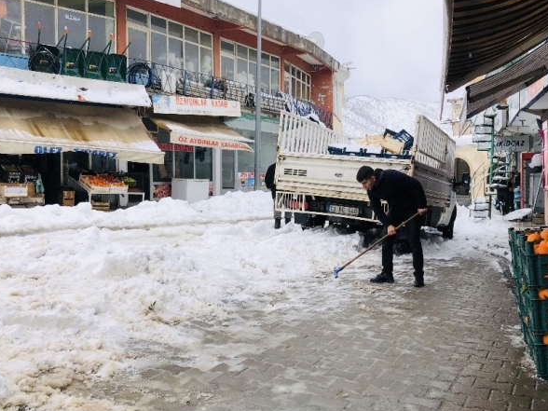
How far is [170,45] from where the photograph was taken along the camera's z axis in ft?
73.1

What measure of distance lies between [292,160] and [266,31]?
16.0 metres

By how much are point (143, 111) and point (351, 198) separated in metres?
12.3

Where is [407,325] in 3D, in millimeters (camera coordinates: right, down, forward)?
(1346, 1209, 5360)

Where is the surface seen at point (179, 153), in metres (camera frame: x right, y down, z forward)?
(-3.98, -2.20, 22.60)

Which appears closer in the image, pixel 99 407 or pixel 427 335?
pixel 99 407

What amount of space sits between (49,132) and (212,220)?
5716mm

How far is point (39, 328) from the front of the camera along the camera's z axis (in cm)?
446

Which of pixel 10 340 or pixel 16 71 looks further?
pixel 16 71

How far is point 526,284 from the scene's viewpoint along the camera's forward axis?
13.4 feet

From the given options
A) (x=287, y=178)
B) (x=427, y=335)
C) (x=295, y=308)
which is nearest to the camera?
(x=427, y=335)

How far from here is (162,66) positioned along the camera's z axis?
2131 cm

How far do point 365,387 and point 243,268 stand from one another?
416cm

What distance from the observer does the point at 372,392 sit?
3705 millimetres

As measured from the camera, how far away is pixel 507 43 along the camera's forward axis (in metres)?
5.73

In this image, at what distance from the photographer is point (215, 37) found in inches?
959

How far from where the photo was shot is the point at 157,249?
6989 millimetres

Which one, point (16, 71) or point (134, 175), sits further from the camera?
point (134, 175)

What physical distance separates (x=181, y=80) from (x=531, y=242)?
1924 cm

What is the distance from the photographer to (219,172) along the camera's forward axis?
24.1 m

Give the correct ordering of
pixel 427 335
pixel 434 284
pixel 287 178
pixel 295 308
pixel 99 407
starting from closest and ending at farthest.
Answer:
pixel 99 407 < pixel 427 335 < pixel 295 308 < pixel 434 284 < pixel 287 178

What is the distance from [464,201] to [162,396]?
35.6m

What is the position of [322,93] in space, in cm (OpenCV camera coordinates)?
(309, -705, 3362)
